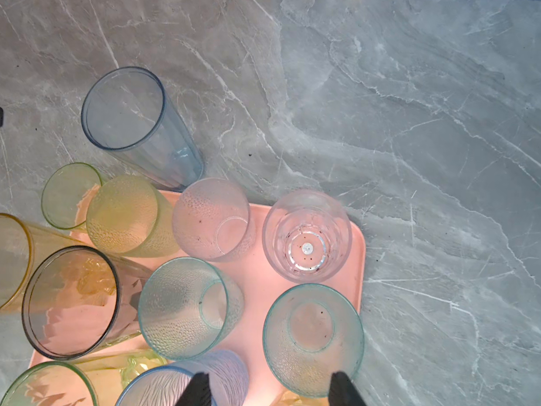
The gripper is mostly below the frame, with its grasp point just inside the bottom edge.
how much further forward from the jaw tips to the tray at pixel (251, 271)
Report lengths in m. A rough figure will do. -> It's 0.24 m.
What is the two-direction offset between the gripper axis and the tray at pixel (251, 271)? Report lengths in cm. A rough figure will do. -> Move the gripper 3 cm to the left and 12 cm down.
